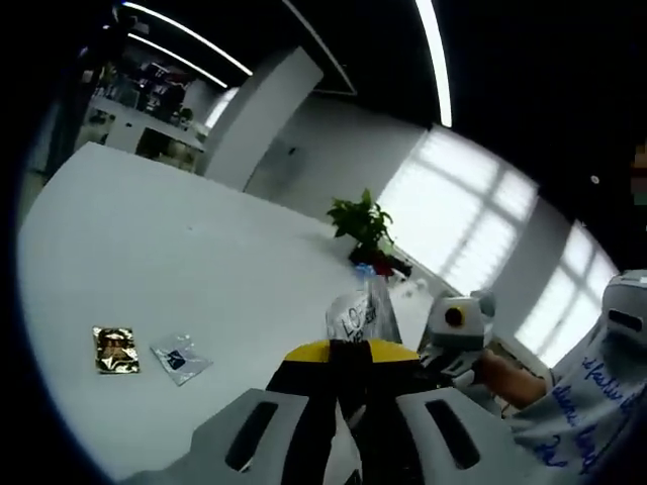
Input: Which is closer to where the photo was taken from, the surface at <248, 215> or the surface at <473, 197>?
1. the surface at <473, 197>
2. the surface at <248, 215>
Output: 2.
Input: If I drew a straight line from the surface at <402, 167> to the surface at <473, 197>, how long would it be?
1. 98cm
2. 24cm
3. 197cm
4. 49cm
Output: 1.
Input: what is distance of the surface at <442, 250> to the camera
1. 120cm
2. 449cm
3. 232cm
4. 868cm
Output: 3.
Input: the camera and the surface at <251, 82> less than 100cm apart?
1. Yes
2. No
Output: 2.
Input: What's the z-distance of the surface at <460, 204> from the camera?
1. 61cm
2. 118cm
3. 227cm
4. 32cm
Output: 3.
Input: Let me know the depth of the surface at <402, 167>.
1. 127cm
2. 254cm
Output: 2.
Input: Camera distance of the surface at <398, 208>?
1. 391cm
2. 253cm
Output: 2.
